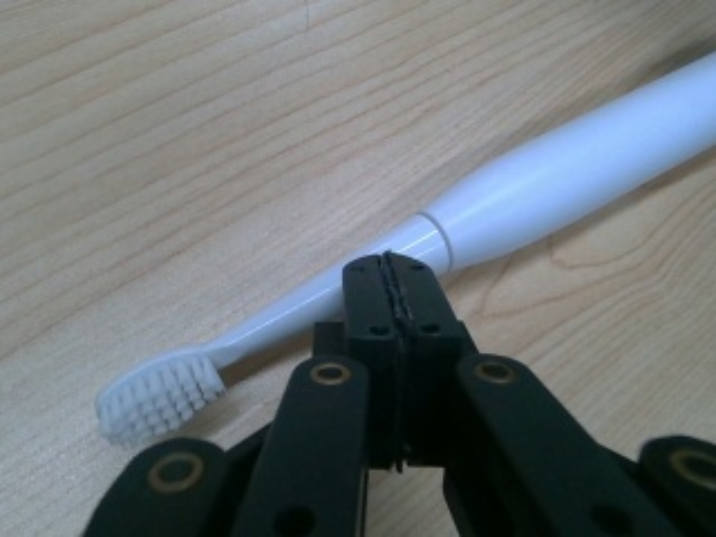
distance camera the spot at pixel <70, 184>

0.120 m.

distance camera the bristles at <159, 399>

0.083 m.

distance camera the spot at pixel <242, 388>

0.111 m.

